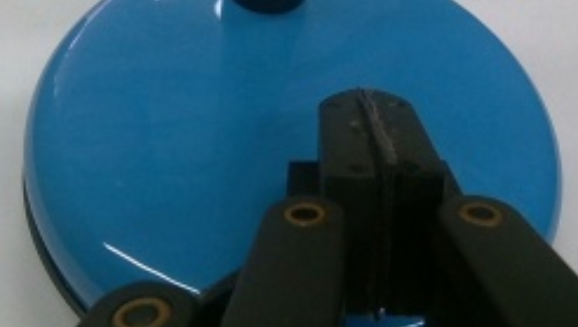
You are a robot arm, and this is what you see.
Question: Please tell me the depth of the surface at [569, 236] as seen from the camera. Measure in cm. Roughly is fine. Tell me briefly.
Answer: The distance from the camera to the surface at [569, 236] is 14 cm.

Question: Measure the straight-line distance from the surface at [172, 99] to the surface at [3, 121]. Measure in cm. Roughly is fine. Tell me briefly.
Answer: The distance separating the surface at [172, 99] and the surface at [3, 121] is roughly 6 cm.

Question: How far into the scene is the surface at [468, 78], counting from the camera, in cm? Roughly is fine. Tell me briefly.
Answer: From the lens, the surface at [468, 78] is about 14 cm away.

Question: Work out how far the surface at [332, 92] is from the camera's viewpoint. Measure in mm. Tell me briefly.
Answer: The surface at [332, 92] is at a depth of 130 mm.

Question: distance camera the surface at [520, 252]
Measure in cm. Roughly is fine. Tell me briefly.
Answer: The camera is separated from the surface at [520, 252] by 6 cm.

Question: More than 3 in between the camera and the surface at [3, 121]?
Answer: yep

